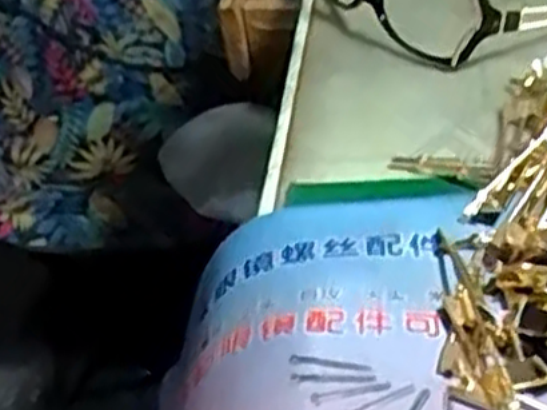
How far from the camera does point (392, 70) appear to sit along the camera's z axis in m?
0.474

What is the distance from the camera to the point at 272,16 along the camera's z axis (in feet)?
2.183

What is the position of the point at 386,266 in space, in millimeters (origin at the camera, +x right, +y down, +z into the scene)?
(40, 22, 331)

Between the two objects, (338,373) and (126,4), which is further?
(126,4)

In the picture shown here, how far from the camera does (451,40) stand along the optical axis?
0.461 m

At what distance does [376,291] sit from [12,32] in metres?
1.144

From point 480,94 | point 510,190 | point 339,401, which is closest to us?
point 339,401

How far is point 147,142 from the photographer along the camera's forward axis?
1.348 meters

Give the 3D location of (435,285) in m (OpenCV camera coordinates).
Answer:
(0.056, 0.028, 0.318)

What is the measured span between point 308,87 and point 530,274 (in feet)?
0.600

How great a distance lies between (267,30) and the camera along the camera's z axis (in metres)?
0.664

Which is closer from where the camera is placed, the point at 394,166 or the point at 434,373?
the point at 434,373

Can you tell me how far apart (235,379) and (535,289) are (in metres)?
0.104

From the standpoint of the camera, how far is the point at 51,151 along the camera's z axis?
4.241ft

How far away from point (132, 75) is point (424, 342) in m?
1.162

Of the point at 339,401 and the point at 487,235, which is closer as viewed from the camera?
the point at 339,401

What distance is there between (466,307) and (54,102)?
1.114 meters

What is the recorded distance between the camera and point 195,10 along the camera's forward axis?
1.430 metres

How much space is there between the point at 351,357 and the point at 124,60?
1181mm

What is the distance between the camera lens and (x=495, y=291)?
31.4cm

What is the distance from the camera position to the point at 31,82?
133.3 cm

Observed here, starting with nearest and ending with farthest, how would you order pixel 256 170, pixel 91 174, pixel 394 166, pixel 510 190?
pixel 510 190
pixel 394 166
pixel 256 170
pixel 91 174

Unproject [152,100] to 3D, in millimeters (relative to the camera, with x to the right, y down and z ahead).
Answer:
(-171, -147, 1388)
